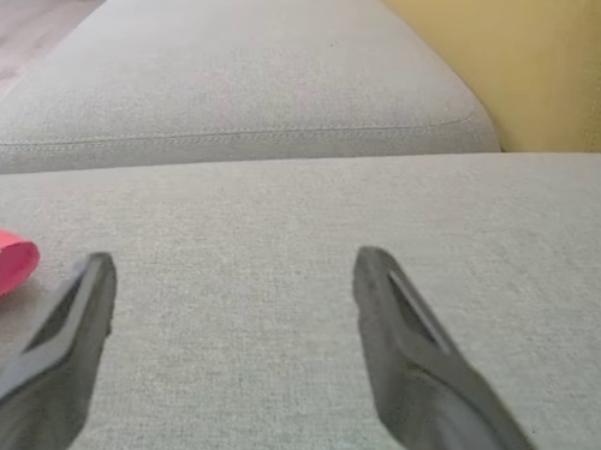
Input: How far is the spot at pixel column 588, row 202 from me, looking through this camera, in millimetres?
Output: Close to 367 millimetres.
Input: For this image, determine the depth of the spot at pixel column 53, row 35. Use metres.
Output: Estimated at 2.381 metres.
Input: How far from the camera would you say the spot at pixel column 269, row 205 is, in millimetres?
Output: The spot at pixel column 269, row 205 sits about 347 millimetres away.
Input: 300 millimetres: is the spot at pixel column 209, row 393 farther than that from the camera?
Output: no
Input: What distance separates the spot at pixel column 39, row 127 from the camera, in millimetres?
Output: Around 568 millimetres.
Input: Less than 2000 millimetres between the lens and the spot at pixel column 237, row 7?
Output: yes
